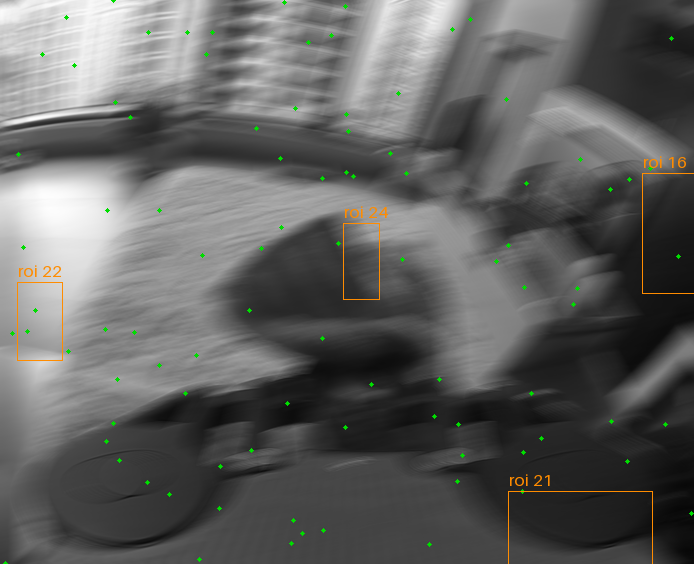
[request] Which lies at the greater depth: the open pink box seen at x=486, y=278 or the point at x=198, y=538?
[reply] open pink box seen at x=486, y=278
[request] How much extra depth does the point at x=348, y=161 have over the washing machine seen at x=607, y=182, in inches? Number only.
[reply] 40.7
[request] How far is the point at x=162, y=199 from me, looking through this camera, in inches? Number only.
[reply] 11.1
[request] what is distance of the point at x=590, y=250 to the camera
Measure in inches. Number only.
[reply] 33.8
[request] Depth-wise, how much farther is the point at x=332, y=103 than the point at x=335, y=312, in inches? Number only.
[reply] 59.8
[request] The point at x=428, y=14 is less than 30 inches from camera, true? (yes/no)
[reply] No.
